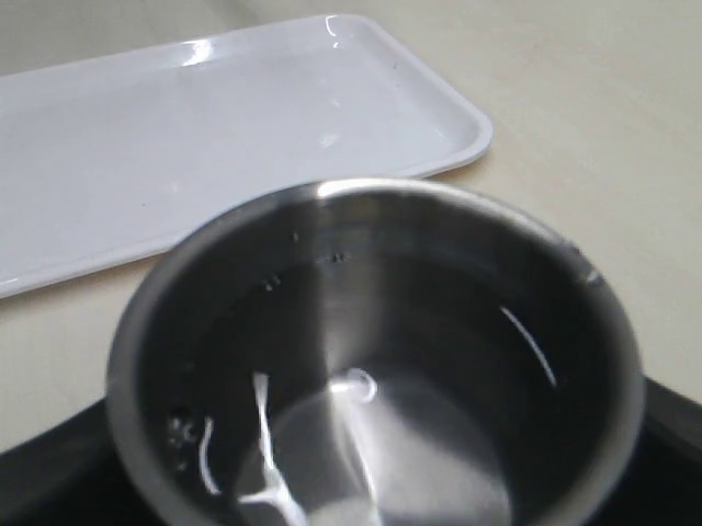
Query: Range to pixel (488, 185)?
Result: 10.2 inches
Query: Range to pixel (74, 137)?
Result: 11.8 inches
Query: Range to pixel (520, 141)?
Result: 11.3 inches
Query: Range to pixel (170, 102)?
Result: 12.8 inches
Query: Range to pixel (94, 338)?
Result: 7.7 inches
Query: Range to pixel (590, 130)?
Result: 11.5 inches
